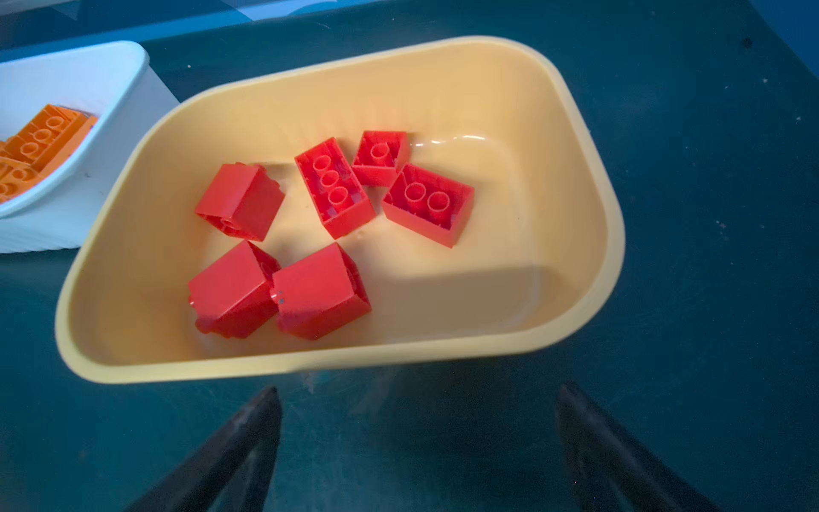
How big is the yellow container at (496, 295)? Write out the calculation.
Physical span ≈ 25.1 cm
Opposite edges: (91, 229), (610, 185)
Span in pixels = √((610 − 91)² + (229 − 185)²) = 521 px
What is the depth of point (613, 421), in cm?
7.4
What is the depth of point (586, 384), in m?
0.15
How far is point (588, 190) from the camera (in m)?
0.13
